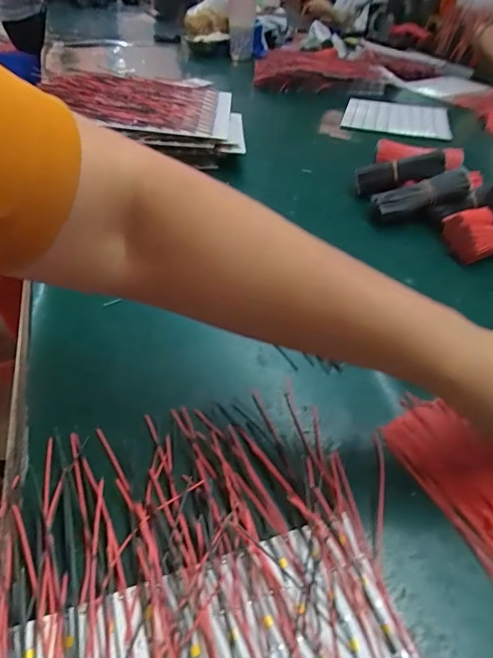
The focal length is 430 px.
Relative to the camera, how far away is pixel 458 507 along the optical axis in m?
0.28

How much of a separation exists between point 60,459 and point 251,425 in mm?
135

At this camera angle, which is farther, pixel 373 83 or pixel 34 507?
pixel 373 83

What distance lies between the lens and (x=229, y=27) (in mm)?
1481

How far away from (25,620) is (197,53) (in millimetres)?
1665

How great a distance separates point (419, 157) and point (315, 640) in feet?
1.89

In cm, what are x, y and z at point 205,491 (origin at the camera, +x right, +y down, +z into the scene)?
(-2.7, 10.6, 28.0)

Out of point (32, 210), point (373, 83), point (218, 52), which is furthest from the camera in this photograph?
point (218, 52)

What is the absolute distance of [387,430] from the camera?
1.069 ft

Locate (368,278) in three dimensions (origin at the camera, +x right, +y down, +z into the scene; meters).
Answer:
(0.067, -0.028, 0.238)

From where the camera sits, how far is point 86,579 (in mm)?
239

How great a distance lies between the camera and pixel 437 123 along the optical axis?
1.05 meters

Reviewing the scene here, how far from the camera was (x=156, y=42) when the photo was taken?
1676 mm

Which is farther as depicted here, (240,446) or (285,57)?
(285,57)

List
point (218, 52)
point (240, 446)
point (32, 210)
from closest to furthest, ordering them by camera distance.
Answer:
point (32, 210) < point (240, 446) < point (218, 52)

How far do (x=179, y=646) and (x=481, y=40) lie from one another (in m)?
1.42

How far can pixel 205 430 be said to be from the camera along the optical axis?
1.045 feet

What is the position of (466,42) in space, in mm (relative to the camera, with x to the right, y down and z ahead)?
(594, -774, 1166)

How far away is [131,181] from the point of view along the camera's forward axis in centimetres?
21.5

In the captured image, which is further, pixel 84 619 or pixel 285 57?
pixel 285 57

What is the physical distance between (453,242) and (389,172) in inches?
5.93

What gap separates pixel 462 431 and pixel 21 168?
0.33 m

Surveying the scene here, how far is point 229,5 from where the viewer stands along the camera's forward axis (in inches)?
54.96
